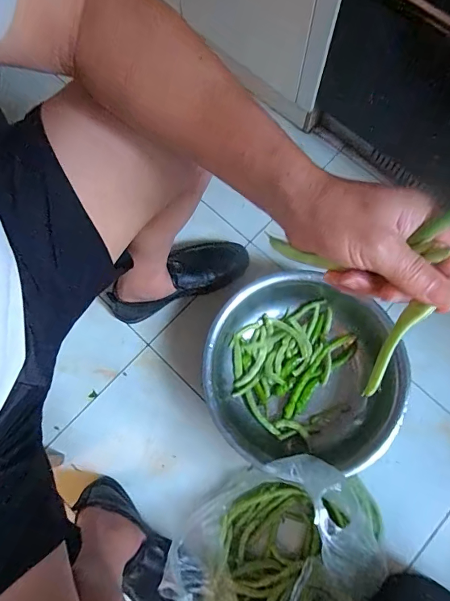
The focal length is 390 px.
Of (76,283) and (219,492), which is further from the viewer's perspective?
(219,492)

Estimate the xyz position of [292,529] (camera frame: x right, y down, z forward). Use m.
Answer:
(0.117, 0.398, 0.690)

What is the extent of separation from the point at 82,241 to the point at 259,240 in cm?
46.7

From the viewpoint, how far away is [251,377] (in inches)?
29.39

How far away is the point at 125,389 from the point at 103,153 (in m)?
0.505

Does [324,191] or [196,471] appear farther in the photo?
[196,471]

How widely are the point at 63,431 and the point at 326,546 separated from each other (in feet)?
1.669

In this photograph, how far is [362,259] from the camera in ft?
0.905

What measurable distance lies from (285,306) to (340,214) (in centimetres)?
50.1

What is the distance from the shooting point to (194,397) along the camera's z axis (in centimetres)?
75.9

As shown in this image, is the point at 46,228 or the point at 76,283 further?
the point at 76,283

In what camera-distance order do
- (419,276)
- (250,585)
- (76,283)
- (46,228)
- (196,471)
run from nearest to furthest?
1. (419,276)
2. (46,228)
3. (76,283)
4. (250,585)
5. (196,471)

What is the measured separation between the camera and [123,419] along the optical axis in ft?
2.482

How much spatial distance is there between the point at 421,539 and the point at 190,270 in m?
0.621

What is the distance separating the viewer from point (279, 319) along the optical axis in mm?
771

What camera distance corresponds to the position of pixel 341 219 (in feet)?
0.894

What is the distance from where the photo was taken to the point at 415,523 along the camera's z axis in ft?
2.275

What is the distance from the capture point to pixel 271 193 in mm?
303

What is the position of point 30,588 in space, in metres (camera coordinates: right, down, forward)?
(-0.184, 0.272, 0.375)

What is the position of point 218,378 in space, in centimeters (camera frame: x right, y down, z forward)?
(-1.3, 14.8, 74.9)

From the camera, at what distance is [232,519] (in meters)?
0.670

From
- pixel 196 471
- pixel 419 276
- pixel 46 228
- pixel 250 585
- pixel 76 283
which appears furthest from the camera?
pixel 196 471

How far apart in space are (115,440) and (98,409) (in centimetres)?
6.6
